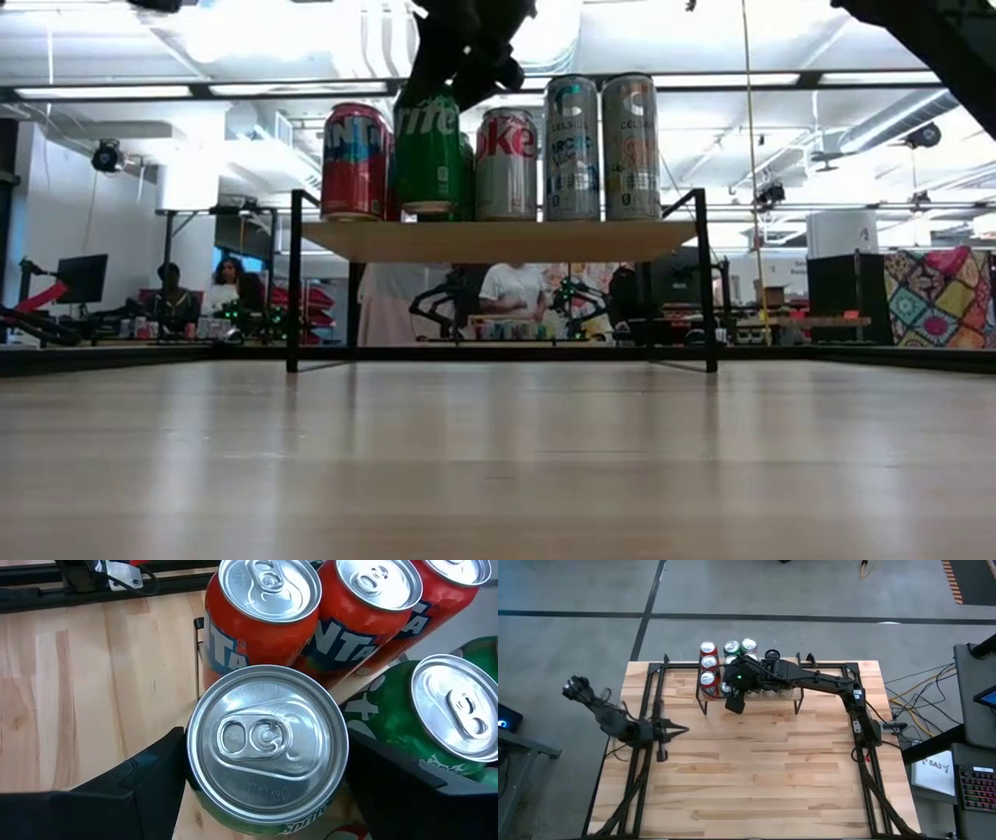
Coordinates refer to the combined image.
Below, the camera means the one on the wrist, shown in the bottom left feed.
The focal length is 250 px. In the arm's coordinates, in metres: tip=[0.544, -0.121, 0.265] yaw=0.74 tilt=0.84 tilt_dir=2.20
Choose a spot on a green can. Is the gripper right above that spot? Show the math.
Green can: at (268, 746)
Spot straight below the gripper: (271, 740)
Offset right in the image ≈ -0.005 m
Offset up in the image ≈ -0.009 m
Image right, in the arm's axes = (cos(yaw), sin(yaw)) = (cos(0.74), sin(0.74)) = (0.738, 0.674)
Image up, in the arm's axes = (-sin(yaw), cos(yaw)) = (-0.674, 0.738)
Move = offset right × image right + offset up × image up = -0.005 × (0.738, 0.674) + (-0.009) × (-0.674, 0.738) = (0.002, -0.010) m
Goal = tip + move = (0.544, -0.121) + (0.002, -0.010) = (0.546, -0.131) m
Length of the move = √(0.002² + (-0.010)²) = 0.010 m
Lined up (within 0.02 m)? 0.010 < 0.02, so yes
